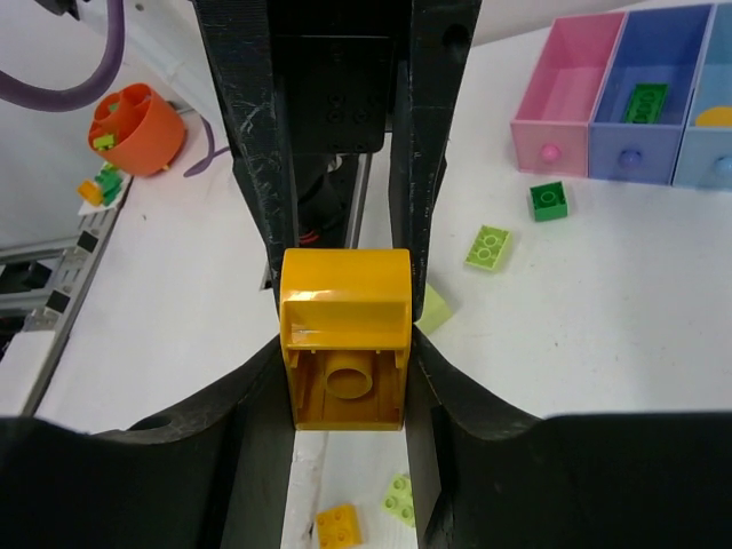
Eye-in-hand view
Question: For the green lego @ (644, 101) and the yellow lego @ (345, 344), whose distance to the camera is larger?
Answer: The green lego.

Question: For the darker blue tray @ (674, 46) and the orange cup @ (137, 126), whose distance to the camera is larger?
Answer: The orange cup.

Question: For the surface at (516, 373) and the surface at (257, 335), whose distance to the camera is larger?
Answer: The surface at (257, 335).

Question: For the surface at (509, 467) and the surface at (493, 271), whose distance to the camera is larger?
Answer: The surface at (493, 271).

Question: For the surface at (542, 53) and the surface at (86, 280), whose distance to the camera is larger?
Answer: The surface at (86, 280).

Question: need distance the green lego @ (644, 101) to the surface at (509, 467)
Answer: 555 millimeters.

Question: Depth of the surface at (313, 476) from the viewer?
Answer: 428 millimeters.

